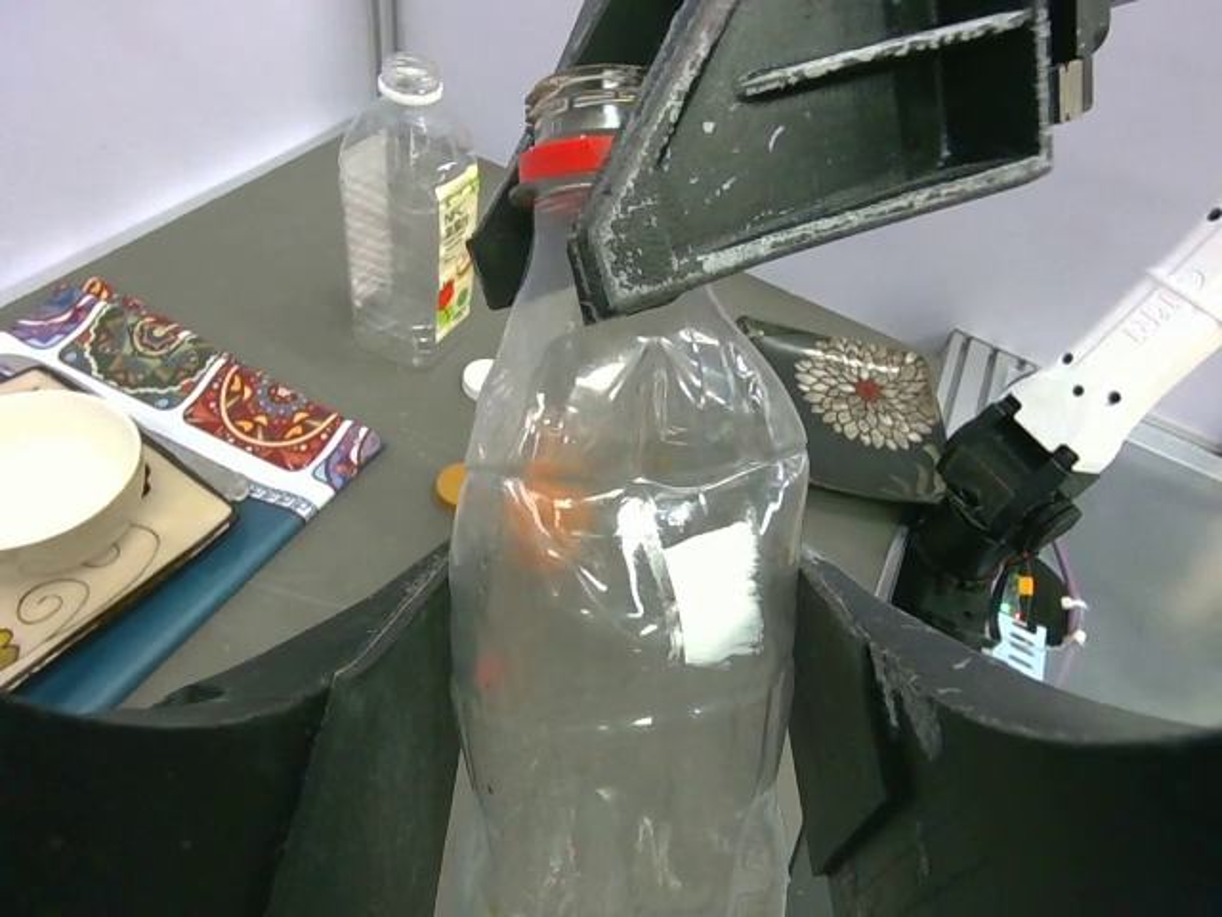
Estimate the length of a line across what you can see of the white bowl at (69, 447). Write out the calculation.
Actual size ~ 10.8 cm
Edge pixels: (72, 392), (72, 568)
Size in the image = 568 - 392 = 176 px
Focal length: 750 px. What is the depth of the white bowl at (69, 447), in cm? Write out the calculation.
Distance from the camera = focal length * actual size / size in the image = 750 * 10.8 / 176 = 46.0 cm
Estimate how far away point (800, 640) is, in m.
0.12
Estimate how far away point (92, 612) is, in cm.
42.3
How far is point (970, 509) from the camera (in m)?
0.51
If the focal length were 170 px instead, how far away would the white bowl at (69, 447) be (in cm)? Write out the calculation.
Distance from the camera = focal length * actual size / size in the image = 170 * 10.8 / 176 = 10.4 cm
